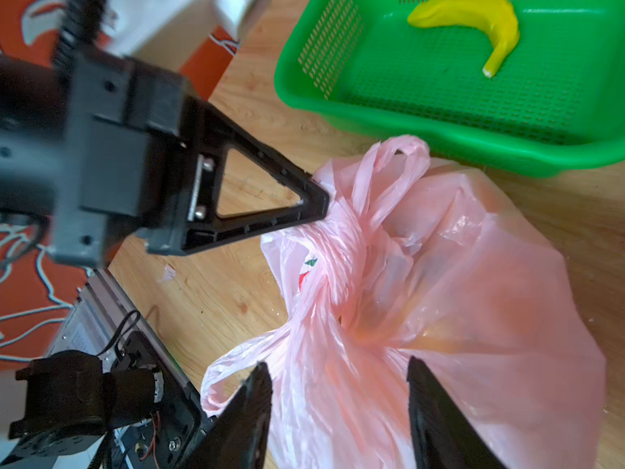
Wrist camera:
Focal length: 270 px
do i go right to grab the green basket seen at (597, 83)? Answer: Yes.
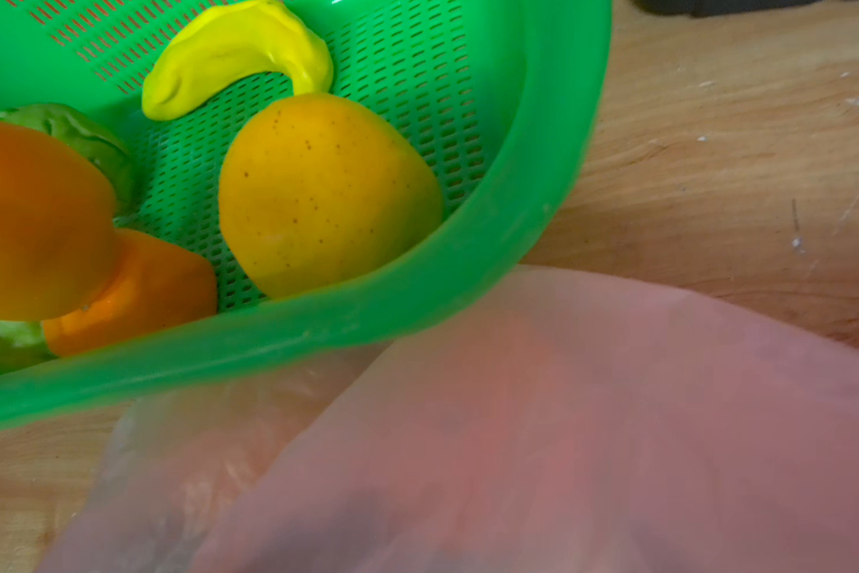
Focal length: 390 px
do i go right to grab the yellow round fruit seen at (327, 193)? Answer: No.
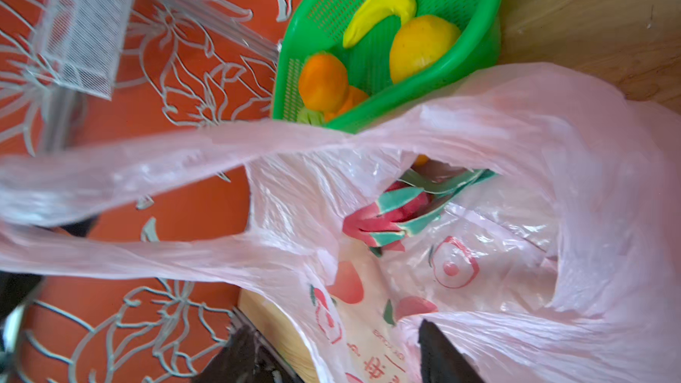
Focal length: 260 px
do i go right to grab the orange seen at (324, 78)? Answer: No.
